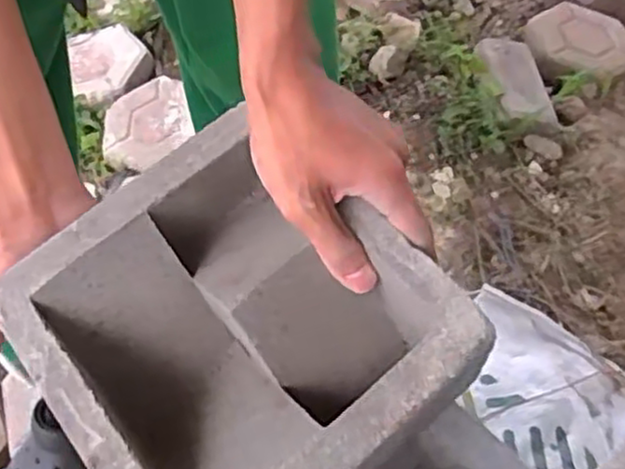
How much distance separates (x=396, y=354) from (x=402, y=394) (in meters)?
0.067

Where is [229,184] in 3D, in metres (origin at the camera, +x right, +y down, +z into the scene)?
(-0.054, -0.034, 0.458)

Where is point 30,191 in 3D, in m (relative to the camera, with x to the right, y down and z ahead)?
(-0.167, -0.027, 0.418)

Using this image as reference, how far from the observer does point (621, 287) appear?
1.103m

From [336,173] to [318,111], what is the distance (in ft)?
0.113

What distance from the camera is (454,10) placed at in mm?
1456

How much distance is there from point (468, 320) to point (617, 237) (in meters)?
0.861

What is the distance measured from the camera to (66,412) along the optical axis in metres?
0.367

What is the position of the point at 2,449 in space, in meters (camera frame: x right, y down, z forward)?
(-0.422, 0.285, 0.997)

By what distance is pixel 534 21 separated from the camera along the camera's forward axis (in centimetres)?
143.8

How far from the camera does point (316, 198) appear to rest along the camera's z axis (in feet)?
1.252

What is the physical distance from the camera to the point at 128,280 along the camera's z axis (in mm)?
415

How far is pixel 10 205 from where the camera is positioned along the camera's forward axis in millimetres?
414

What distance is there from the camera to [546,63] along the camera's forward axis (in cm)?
137.2

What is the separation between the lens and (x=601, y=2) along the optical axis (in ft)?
4.790
